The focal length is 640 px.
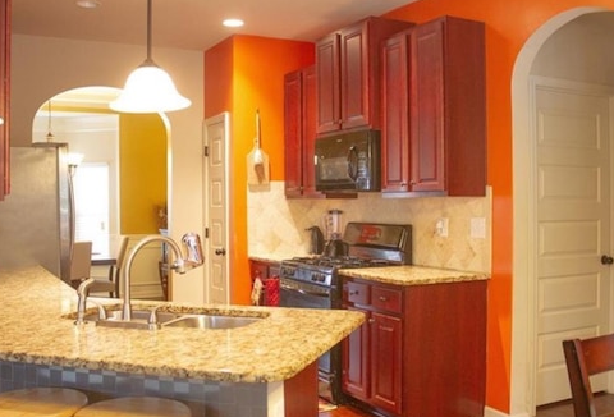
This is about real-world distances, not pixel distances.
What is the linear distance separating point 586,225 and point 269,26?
113 inches

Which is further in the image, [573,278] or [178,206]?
[178,206]

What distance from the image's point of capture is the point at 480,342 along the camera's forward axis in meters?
3.87

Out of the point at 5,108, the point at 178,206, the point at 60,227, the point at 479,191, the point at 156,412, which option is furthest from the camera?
the point at 178,206

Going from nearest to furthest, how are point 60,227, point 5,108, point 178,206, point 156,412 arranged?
point 156,412 → point 5,108 → point 60,227 → point 178,206

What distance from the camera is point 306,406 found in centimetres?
219

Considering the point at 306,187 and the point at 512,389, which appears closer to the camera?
the point at 512,389

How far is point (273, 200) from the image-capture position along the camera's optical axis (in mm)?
5563

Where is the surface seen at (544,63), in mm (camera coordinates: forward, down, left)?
(4009, -918, -1501)

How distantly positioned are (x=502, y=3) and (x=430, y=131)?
87 centimetres

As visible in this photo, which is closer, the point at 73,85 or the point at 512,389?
the point at 512,389

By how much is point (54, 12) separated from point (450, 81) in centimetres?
301

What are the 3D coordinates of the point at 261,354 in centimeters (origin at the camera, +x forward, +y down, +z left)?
(194, 44, 14)

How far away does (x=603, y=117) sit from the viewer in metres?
4.35

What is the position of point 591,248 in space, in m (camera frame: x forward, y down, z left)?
(4.28, 0.27, -1.93)

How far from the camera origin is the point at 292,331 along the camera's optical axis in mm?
2263

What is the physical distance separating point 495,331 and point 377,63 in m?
1.91

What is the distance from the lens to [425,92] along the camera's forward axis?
12.9 feet

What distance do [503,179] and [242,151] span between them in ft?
7.91

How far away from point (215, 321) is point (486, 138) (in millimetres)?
2115

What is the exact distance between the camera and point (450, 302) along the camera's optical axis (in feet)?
12.4

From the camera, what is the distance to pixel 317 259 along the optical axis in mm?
4866

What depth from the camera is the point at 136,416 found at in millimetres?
1922
